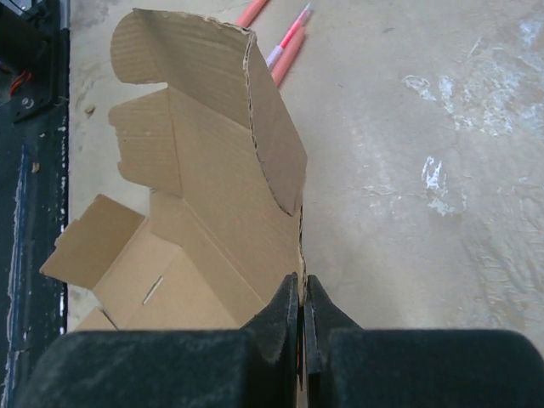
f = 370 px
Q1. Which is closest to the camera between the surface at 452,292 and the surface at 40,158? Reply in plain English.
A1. The surface at 452,292, by the look of it.

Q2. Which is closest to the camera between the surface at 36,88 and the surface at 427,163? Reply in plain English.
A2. The surface at 427,163, by the look of it.

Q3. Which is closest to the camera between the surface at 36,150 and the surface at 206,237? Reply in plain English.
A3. The surface at 206,237, by the look of it.

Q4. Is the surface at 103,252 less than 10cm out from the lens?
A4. No.

